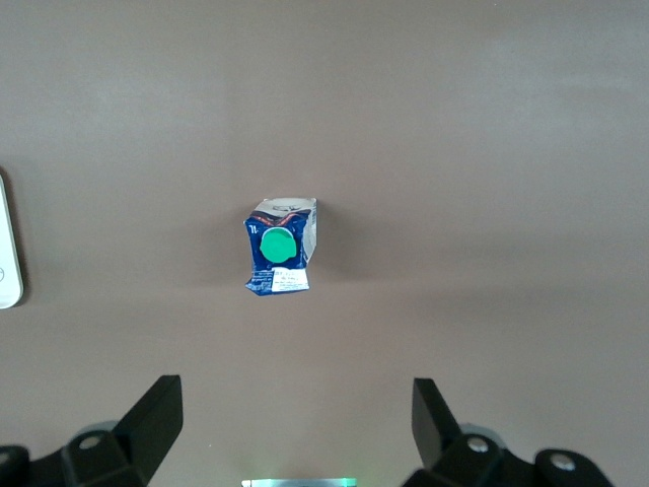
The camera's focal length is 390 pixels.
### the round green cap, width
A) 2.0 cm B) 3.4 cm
B

